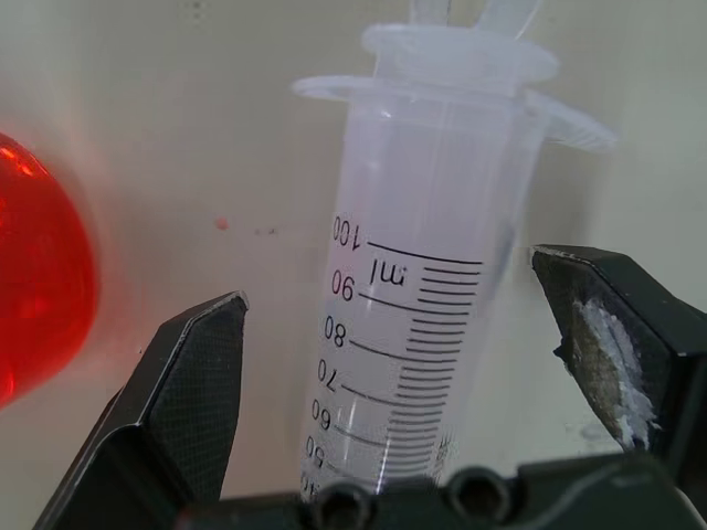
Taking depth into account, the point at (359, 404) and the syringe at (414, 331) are 1.9 centimeters apart.
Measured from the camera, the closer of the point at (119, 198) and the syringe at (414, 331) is the syringe at (414, 331).
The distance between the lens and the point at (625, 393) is 6.9 centimeters.
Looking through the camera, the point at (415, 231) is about 7.9 centimeters away.
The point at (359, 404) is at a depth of 8.8 centimeters.
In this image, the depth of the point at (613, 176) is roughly 10.1 centimeters.
